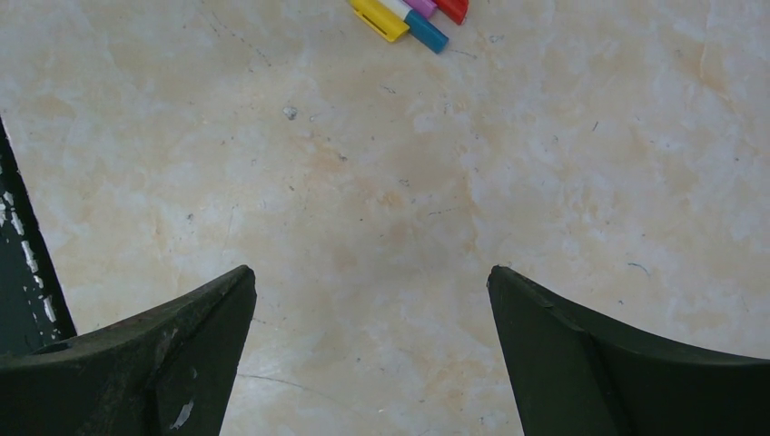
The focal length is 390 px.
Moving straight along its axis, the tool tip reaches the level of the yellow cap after 0.176 meters.
